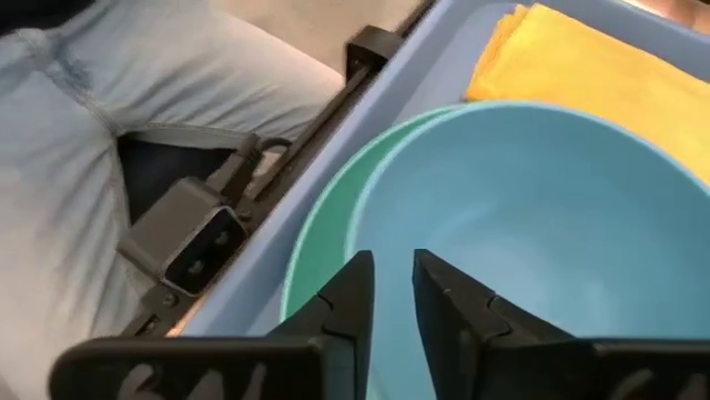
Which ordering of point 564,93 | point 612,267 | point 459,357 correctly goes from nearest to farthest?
point 459,357, point 612,267, point 564,93

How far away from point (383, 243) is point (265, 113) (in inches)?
16.15

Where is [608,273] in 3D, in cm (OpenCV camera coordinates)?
(11.9, 3.4, 16.8)

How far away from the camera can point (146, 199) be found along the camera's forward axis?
0.513m

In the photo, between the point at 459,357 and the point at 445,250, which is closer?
the point at 459,357

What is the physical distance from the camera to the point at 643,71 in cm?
26.7

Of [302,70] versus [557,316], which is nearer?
[557,316]

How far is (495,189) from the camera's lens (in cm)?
17.6

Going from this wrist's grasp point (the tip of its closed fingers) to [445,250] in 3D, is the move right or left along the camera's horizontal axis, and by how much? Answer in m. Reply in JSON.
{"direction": "right", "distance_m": 0.034}

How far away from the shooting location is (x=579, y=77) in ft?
0.844

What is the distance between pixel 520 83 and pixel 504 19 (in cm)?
6.8

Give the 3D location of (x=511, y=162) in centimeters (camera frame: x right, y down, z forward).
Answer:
(7.3, -1.9, 16.9)

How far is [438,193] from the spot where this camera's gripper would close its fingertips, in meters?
0.071

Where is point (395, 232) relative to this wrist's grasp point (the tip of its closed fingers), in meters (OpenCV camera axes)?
(0.007, -0.005, 0.053)

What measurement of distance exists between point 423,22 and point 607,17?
157 mm

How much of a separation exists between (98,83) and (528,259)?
0.540 meters

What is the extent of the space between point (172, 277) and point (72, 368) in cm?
13.4

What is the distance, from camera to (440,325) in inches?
3.13

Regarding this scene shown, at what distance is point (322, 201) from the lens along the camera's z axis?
178 mm

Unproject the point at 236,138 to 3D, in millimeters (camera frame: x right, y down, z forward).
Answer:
(-177, -94, 529)

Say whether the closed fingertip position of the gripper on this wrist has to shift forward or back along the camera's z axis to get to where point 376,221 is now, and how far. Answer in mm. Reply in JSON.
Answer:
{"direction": "forward", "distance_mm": 38}

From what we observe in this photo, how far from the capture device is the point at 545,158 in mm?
164

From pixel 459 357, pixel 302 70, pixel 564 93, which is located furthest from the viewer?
pixel 302 70

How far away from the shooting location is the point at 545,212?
0.179 meters

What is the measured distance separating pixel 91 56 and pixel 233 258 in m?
0.451

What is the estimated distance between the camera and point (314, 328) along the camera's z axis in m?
0.060

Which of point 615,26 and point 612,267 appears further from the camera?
point 615,26
